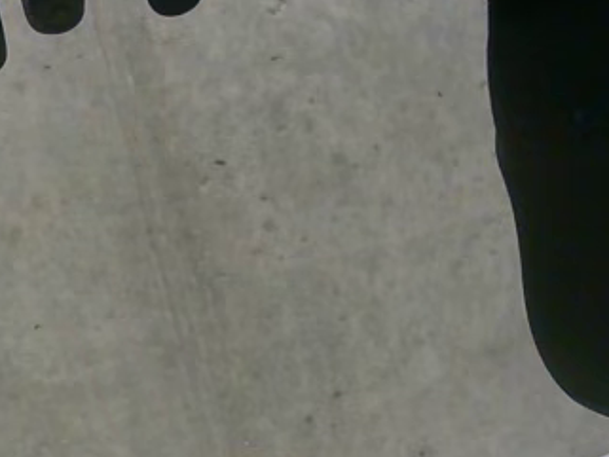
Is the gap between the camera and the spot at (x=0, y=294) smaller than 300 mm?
no

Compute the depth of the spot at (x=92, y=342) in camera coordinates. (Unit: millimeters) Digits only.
671

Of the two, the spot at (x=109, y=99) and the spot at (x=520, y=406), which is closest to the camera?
spot at (x=109, y=99)

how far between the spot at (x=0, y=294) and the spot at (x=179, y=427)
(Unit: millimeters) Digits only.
210

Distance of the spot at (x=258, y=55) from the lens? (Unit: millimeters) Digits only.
770

